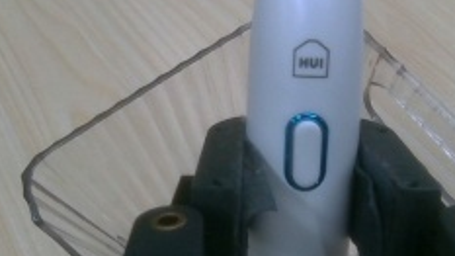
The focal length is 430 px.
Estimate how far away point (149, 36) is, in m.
0.263
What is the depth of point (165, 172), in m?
0.217
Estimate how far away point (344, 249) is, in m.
0.094
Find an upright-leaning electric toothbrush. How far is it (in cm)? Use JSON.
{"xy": [307, 40], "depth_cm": 8.1}
